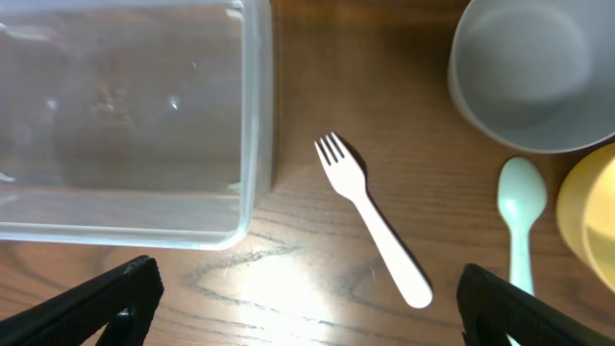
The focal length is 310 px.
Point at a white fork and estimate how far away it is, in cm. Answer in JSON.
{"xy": [342, 168], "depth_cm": 24.9}
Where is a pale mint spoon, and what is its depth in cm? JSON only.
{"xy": [522, 188], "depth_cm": 23.2}
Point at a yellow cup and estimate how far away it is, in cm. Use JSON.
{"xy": [586, 198], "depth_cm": 19.4}
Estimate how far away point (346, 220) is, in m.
0.26
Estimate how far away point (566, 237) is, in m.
0.23
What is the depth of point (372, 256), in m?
0.26
